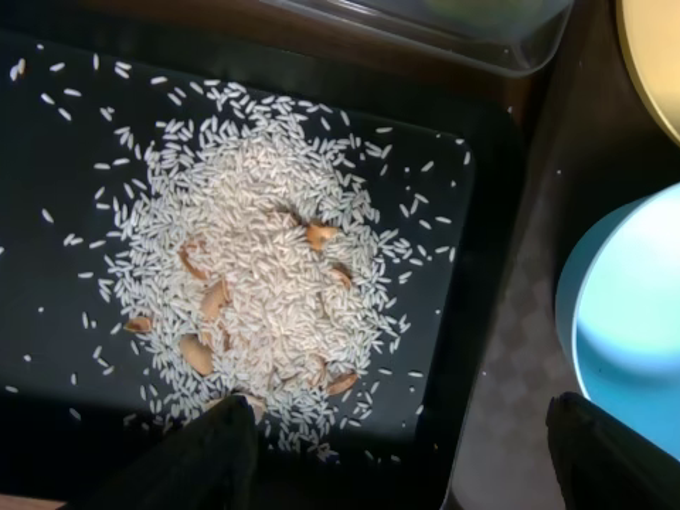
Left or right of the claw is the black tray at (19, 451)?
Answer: I'm going with left.
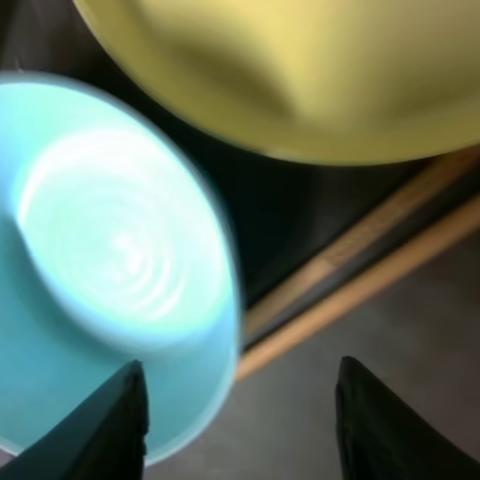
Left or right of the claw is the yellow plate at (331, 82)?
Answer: I'm going with right.
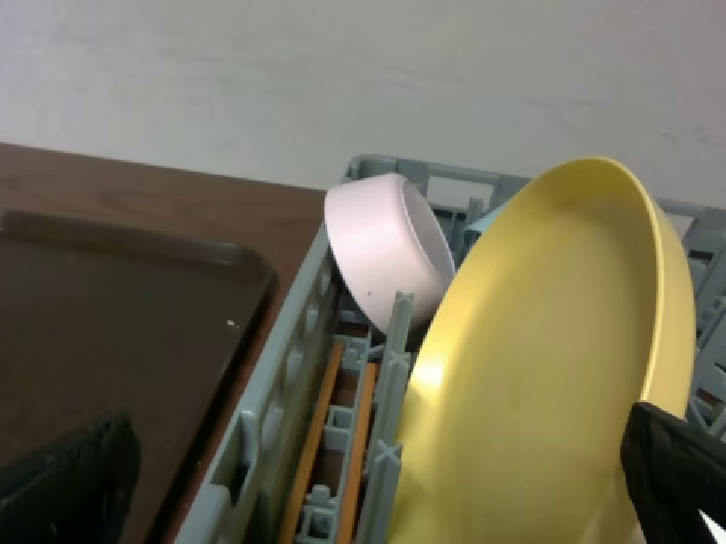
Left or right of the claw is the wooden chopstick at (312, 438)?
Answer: I'm going with left.
